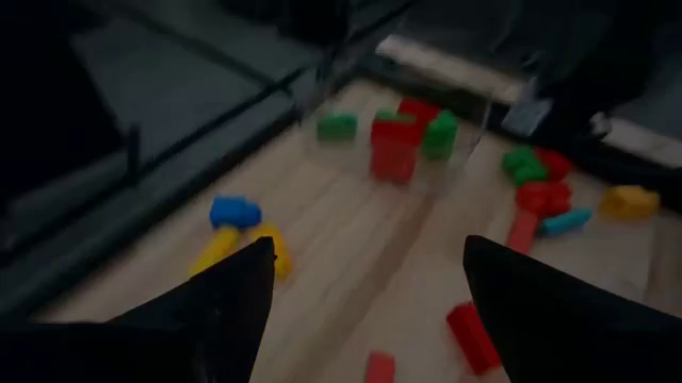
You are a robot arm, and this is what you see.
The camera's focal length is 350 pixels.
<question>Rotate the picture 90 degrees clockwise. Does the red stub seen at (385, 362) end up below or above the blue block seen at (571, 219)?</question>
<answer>above</answer>
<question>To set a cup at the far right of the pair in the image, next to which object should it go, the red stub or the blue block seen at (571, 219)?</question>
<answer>the blue block</answer>
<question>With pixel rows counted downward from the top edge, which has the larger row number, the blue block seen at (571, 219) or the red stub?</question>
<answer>the red stub</answer>
